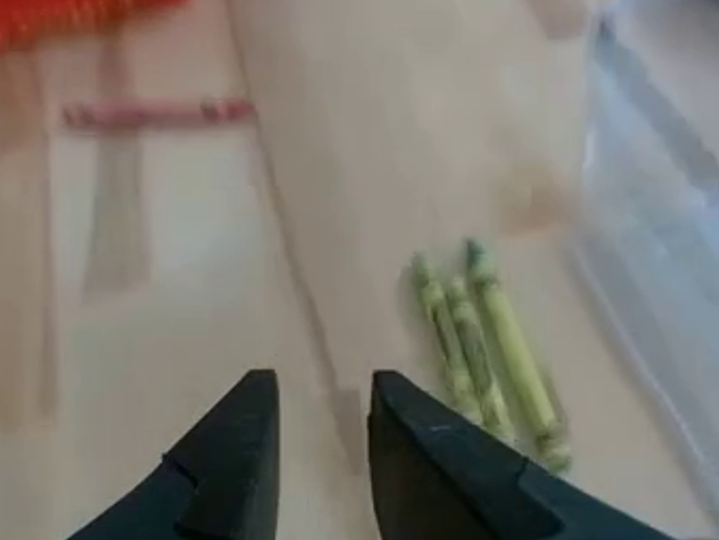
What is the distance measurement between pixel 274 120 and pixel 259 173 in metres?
0.032

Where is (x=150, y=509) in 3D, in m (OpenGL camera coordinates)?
(-0.019, -0.022, -0.061)

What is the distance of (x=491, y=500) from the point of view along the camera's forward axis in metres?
0.069

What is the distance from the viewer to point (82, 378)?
251mm

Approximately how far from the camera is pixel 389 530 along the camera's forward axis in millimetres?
94

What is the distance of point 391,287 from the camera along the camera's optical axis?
10.58 inches

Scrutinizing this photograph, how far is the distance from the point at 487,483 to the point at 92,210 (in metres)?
0.261

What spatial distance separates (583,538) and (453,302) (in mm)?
197

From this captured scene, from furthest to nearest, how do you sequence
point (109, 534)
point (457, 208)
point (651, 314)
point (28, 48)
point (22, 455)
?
1. point (28, 48)
2. point (457, 208)
3. point (651, 314)
4. point (22, 455)
5. point (109, 534)

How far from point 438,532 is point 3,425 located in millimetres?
218

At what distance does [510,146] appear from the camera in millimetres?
304

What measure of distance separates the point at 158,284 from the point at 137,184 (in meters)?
0.056

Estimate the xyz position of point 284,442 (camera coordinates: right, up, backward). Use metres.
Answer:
(-0.026, -0.060, -0.237)

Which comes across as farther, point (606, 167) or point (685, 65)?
point (685, 65)

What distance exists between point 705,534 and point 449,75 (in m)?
0.210

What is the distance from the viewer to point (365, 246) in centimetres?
28.0

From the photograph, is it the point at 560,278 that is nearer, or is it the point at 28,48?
the point at 560,278

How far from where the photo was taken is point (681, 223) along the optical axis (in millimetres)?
281

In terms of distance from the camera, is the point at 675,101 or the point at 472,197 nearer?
the point at 472,197

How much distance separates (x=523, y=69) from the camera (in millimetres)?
329

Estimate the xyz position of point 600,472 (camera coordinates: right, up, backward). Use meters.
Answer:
(0.076, -0.065, -0.230)

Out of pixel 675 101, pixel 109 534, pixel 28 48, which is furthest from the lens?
pixel 28 48

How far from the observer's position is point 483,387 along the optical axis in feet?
0.790
